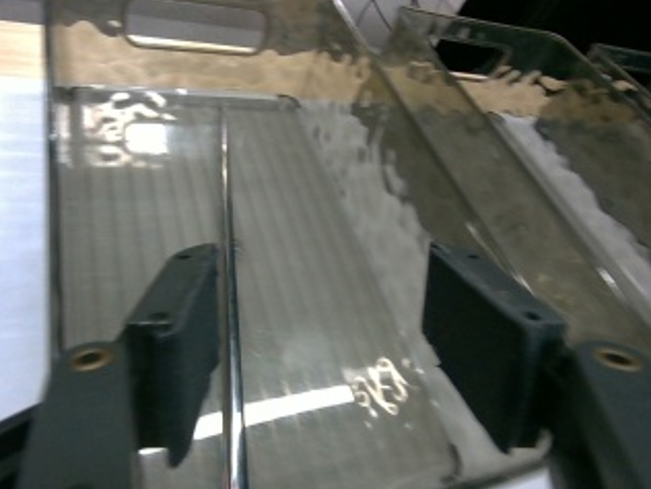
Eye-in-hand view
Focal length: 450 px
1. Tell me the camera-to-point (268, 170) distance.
26.5 centimeters
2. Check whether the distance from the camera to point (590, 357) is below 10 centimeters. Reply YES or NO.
YES
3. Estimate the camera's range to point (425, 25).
31.3 centimeters
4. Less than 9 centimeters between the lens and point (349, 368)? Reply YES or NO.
NO
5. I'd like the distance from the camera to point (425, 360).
22.2 centimeters
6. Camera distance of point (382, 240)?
23.6 centimeters
